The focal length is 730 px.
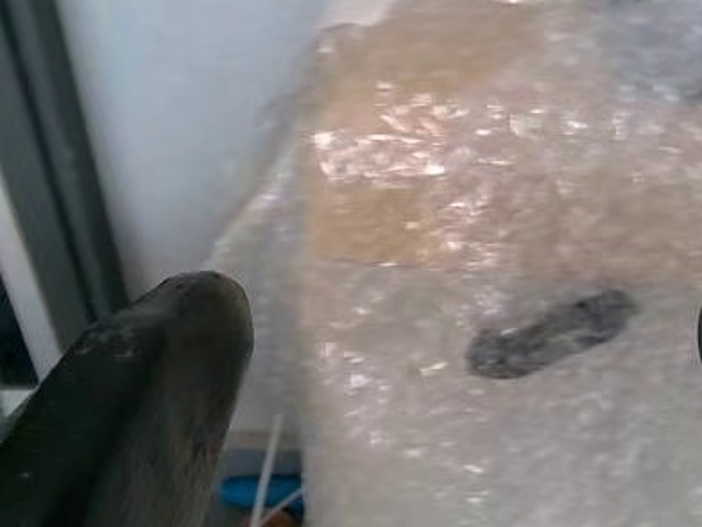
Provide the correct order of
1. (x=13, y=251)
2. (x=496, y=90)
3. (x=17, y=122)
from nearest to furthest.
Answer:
(x=496, y=90)
(x=17, y=122)
(x=13, y=251)

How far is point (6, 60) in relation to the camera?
73.9 cm

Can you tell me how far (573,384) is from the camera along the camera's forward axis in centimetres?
22.3

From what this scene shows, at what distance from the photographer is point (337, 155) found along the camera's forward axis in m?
0.218

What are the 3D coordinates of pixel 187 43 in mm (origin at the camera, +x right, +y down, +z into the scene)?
(-167, -225, 769)

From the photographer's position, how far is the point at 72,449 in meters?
0.062

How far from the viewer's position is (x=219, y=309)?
96 millimetres

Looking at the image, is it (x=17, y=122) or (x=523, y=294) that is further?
(x=17, y=122)

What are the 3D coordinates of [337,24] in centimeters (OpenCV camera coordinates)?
(-0.4, -7.6, 23.4)

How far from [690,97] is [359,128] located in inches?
3.76

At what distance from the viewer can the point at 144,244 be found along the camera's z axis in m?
0.901

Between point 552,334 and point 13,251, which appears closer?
point 552,334

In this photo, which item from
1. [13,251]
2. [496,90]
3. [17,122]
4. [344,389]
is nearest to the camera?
[496,90]

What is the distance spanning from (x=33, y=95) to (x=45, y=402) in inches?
30.71

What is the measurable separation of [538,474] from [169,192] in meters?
0.701

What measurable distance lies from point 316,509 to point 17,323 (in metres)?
0.943

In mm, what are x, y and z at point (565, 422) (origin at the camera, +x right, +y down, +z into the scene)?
(69, 51, 228)

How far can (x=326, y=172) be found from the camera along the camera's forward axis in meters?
0.220

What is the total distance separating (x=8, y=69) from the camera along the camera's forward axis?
0.745m

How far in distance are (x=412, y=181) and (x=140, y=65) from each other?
0.647 metres

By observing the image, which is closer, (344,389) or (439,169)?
(439,169)

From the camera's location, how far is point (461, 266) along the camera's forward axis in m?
0.217

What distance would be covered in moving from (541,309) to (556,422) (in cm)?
4.1
